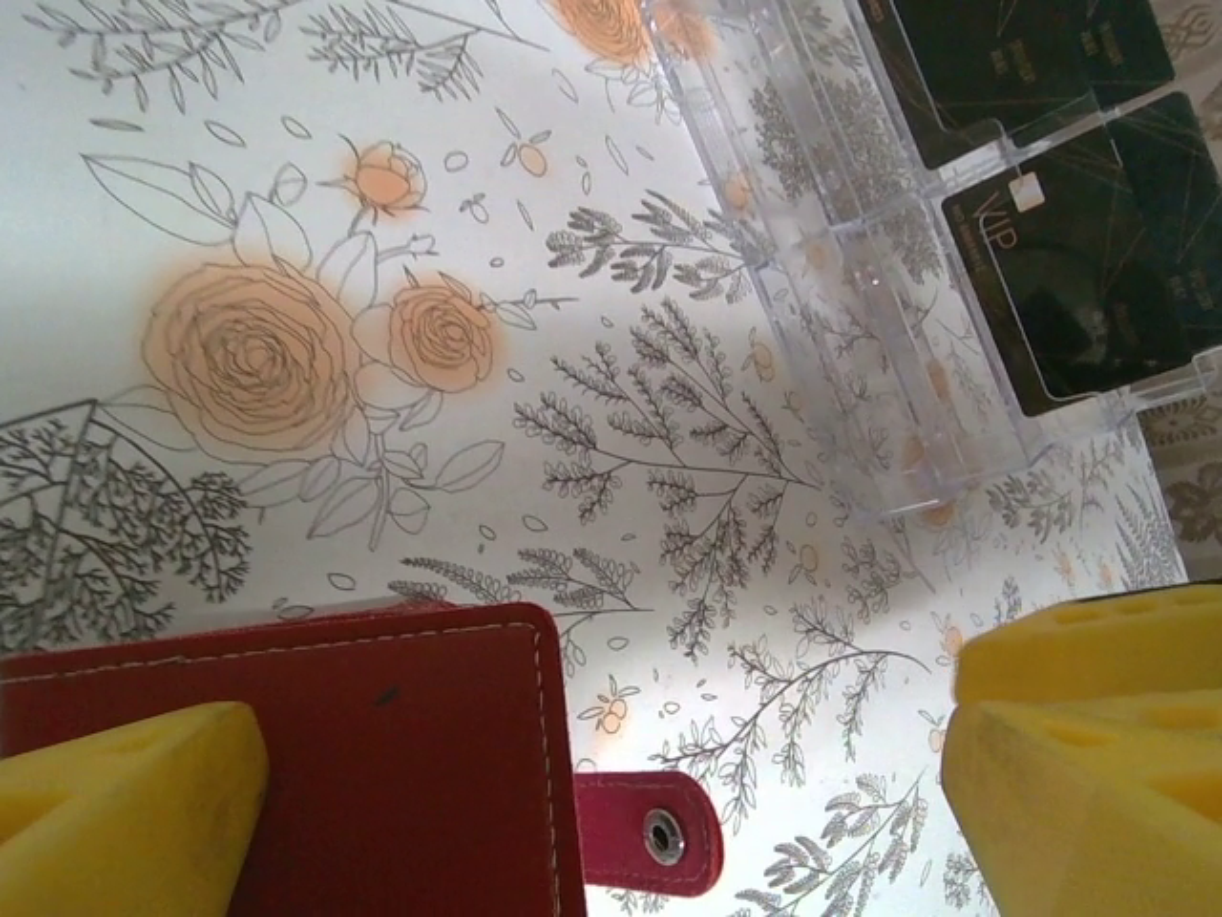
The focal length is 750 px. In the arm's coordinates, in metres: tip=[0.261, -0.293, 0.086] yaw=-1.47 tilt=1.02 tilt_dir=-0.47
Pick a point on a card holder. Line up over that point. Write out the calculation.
Card holder: at (384, 747)
Going straight down, the gripper lands at: (540, 733)
Error right in the image ≈ -0.019 m
Error up in the image ≈ -0.002 m
Image right, in the arm's axes = (cos(yaw), sin(yaw)) = (cos(-1.47), sin(-1.47)) = (0.101, -0.995)
Image up, in the arm's axes = (-sin(yaw), cos(yaw)) = (0.995, 0.101)
Move = error right × image right + error up × image up = -0.019 × (0.101, -0.995) + (-0.002) × (0.995, 0.101) = (-0.004, 0.019) m
Goal = tip + move = (0.261, -0.293) + (-0.004, 0.019) = (0.257, -0.274) m
Distance to move = √((-0.004)² + 0.019²) = 0.019 m
Lined up before moving (within 0.02 m)? 0.019 < 0.02, so yes
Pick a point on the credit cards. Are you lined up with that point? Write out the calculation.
Credit cards: at (1079, 308)
Going straight down, the gripper lands at: (540, 733)
Error right in the image ≈ 0.204 m
Error up in the image ≈ 0.135 m
Image right, in the arm's axes = (cos(yaw), sin(yaw)) = (cos(-1.47), sin(-1.47)) = (0.101, -0.995)
Image up, in the arm's axes = (-sin(yaw), cos(yaw)) = (0.995, 0.101)
Move = error right × image right + error up × image up = 0.204 × (0.101, -0.995) + 0.135 × (0.995, 0.101) = (0.155, -0.189) m
Goal = tip + move = (0.261, -0.293) + (0.155, -0.189) = (0.416, -0.482) m
Distance to move = √(0.155² + (-0.189)²) = 0.244 m
Lined up (within 0.02 m)? 0.244 ≥ 0.02, so no
